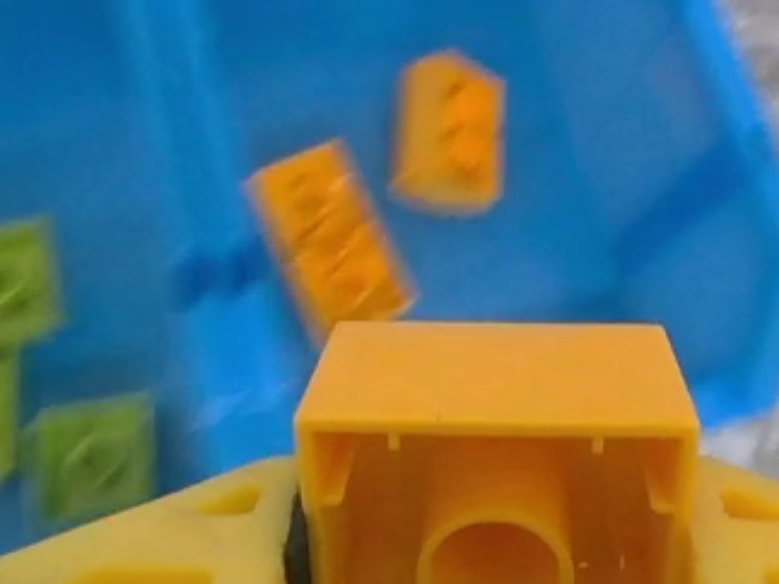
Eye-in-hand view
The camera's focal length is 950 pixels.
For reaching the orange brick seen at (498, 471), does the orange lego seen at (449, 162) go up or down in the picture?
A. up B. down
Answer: B
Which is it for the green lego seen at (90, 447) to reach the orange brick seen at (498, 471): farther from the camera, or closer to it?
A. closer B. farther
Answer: A
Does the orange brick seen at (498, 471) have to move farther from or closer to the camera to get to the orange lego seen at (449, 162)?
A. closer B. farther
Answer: B
